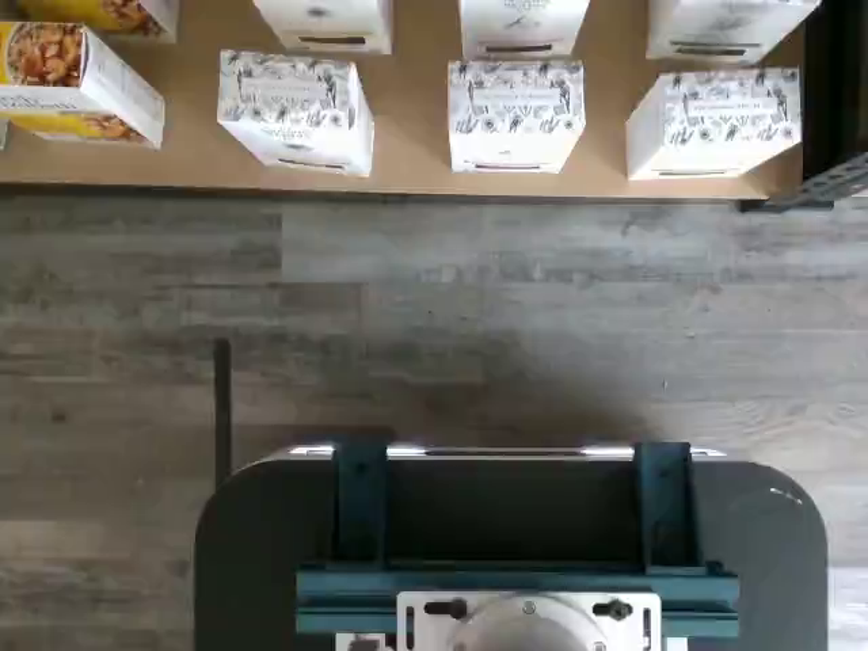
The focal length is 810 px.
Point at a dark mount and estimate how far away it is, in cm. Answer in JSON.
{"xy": [509, 544], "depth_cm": 62.2}
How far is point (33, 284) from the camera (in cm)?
100.7
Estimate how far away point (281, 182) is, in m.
0.928
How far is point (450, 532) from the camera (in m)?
0.624
